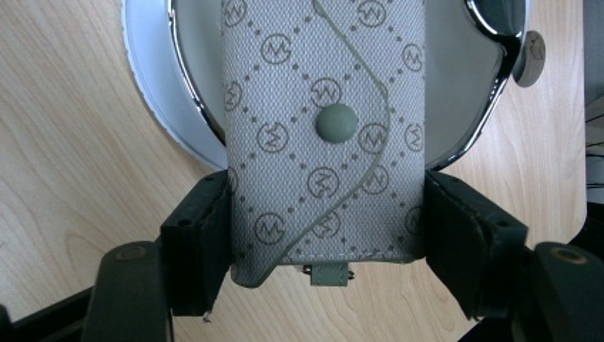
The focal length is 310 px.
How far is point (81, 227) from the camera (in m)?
0.165
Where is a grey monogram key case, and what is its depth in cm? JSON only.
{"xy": [324, 121], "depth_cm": 8.1}
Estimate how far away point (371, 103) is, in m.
0.083
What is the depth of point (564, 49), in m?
0.303
